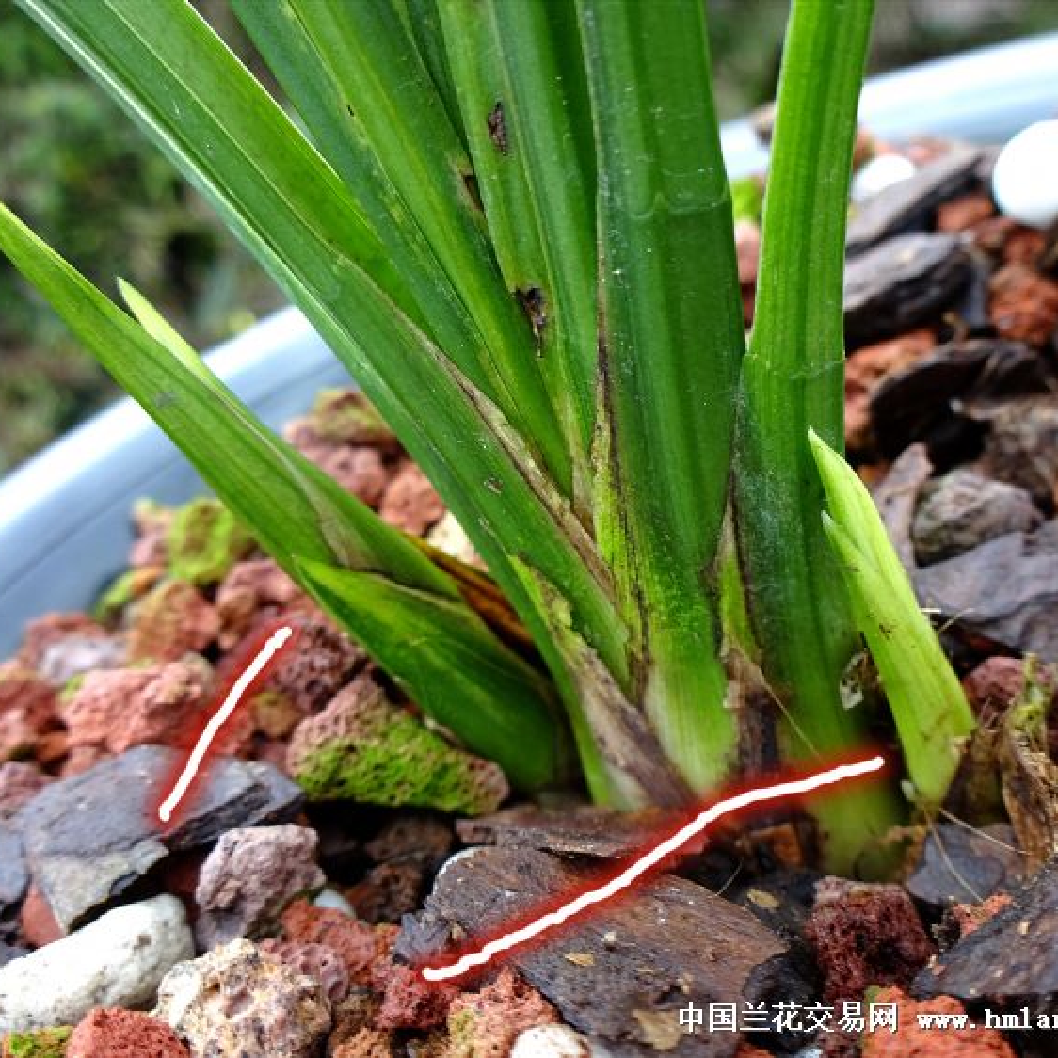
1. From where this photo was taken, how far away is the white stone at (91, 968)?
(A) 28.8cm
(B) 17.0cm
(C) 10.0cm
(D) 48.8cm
(B)
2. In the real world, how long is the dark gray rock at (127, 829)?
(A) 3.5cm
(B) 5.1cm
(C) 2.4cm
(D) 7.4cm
(C)
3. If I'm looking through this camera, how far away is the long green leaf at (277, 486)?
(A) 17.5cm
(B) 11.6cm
(A)
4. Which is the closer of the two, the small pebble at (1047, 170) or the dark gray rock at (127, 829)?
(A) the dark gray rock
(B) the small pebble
(A)
